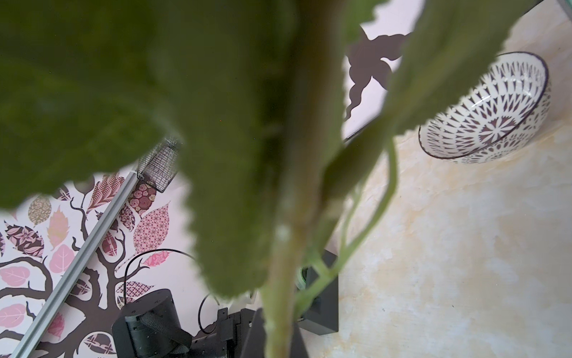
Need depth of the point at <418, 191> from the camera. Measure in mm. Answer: 358 mm
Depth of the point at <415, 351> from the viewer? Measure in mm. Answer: 258 mm
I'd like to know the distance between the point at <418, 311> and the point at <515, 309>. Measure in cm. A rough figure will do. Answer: 9 cm
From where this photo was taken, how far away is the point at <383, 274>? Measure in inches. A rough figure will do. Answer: 13 in
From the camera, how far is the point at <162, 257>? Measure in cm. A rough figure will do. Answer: 73 cm
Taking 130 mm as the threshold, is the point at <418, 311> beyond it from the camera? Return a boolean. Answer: True
